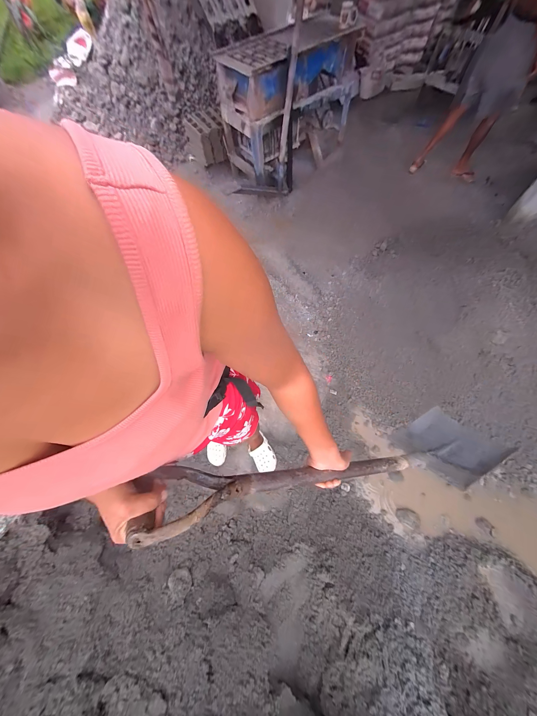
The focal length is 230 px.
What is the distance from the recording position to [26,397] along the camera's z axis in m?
0.147

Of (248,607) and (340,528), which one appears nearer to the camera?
(248,607)

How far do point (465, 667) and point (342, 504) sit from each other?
68.8 centimetres

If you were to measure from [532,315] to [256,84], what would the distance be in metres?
2.243

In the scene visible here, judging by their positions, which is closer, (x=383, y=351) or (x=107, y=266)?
(x=107, y=266)

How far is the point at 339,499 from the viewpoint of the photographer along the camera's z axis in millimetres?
1198

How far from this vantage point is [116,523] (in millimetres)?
312

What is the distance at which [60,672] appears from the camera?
66.2 cm

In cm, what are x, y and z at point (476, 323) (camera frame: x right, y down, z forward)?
(94.0, -15.7, 103.9)

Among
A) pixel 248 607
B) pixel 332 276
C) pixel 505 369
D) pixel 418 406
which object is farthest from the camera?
pixel 332 276

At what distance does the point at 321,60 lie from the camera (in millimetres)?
1719

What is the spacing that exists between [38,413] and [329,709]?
1275 millimetres

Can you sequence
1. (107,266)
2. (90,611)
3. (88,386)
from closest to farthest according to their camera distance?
(107,266), (88,386), (90,611)

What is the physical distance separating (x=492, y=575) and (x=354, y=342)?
1.307 metres

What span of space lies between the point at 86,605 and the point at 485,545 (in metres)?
1.706

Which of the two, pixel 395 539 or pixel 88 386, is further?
pixel 395 539

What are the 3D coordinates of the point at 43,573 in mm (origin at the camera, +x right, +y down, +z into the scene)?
(-785, 755, 802)

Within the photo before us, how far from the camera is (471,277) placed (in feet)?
3.715

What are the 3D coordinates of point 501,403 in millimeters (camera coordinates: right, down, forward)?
(1155, 227, 1137)

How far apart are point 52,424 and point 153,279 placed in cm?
14.1

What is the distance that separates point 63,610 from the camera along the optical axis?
0.757 meters

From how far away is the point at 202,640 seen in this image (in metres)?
0.774

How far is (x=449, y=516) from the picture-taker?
1185 millimetres
